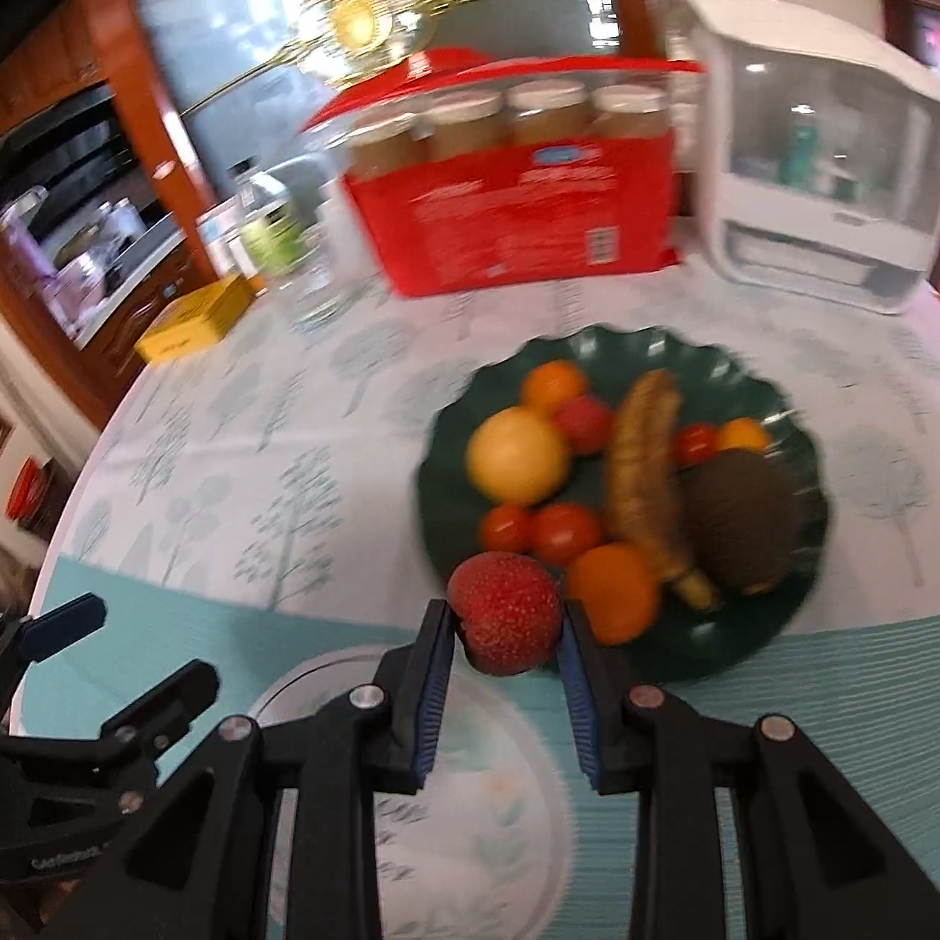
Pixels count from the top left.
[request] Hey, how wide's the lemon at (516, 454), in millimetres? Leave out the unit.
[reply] 53
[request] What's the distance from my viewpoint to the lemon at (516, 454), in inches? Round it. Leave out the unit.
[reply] 9
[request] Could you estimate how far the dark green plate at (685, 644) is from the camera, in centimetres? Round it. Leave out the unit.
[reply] 19
